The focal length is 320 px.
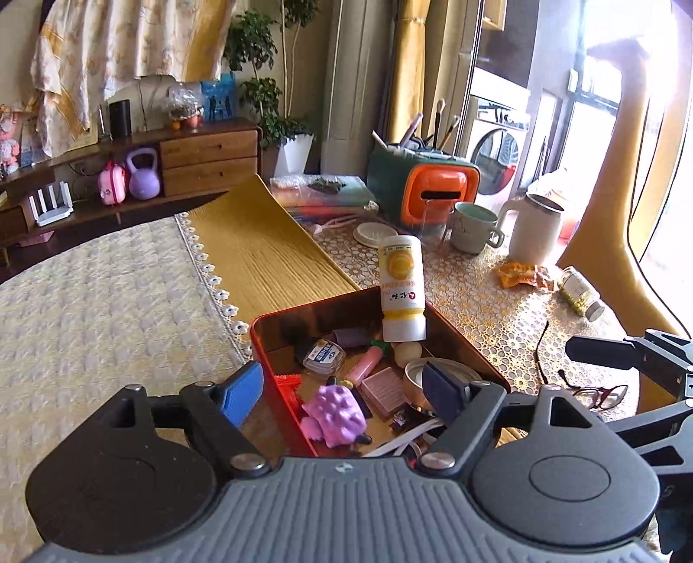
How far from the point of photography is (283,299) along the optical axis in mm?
410

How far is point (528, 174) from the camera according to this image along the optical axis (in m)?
2.16

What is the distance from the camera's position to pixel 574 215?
5.599ft

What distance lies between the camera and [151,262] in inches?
17.28

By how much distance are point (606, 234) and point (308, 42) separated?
1.65 metres

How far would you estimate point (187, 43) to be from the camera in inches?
45.40

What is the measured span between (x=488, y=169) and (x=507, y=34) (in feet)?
3.56

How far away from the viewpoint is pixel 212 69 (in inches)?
49.37

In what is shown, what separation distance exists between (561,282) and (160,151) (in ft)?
5.30

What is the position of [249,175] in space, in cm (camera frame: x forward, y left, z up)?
(153.6, 47.8, 57.6)

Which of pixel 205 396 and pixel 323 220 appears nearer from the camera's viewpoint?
pixel 205 396

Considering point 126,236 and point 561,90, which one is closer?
point 126,236

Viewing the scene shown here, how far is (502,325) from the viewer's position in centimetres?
41.2

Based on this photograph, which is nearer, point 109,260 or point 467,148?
point 109,260

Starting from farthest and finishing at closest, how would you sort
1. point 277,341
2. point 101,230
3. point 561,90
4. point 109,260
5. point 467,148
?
point 561,90, point 467,148, point 101,230, point 109,260, point 277,341

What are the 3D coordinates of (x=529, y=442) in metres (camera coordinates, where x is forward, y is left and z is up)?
(0.056, -0.040, -0.034)

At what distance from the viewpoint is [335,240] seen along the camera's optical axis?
1.795 feet

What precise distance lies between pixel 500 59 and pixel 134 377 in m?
2.23

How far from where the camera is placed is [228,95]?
4.912 ft

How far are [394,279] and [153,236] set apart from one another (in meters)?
0.44

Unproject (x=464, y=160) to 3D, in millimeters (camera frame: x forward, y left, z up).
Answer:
(559, -232, 246)

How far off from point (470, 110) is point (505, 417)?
1845 mm

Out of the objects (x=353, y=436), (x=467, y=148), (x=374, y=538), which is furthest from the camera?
(x=467, y=148)
